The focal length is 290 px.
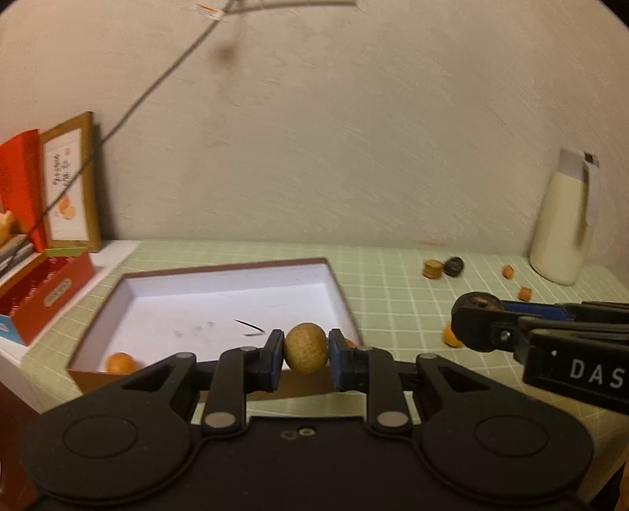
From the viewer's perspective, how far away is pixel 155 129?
52.1cm

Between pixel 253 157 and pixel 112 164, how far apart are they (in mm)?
369

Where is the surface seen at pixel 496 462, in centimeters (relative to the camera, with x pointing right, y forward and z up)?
(3.7, 4.0, -3.9)

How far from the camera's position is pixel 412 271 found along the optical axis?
48.9 cm

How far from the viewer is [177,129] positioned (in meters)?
0.521

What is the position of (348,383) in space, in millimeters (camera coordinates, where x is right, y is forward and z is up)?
(14, 100, -43)

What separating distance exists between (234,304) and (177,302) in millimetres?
92

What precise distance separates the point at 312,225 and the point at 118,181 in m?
0.486

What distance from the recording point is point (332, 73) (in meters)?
0.449

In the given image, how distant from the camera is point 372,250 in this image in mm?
555

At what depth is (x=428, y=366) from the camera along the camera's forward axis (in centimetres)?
8.8

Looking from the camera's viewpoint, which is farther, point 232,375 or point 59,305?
point 59,305

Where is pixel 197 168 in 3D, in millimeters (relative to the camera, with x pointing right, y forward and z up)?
(-232, 558, 201)

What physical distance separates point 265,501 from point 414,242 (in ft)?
1.959

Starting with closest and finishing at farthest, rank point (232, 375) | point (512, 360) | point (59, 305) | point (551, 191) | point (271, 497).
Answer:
point (271, 497)
point (232, 375)
point (512, 360)
point (59, 305)
point (551, 191)

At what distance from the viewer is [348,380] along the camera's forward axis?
0.100 m

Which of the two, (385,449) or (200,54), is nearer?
(385,449)

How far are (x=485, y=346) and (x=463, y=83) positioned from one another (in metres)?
0.522

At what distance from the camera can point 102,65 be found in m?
0.441

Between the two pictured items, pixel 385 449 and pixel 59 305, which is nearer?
pixel 385 449

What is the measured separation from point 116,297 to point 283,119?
421mm

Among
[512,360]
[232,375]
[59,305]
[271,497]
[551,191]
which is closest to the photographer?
[271,497]

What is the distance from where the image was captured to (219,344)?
1.110 feet
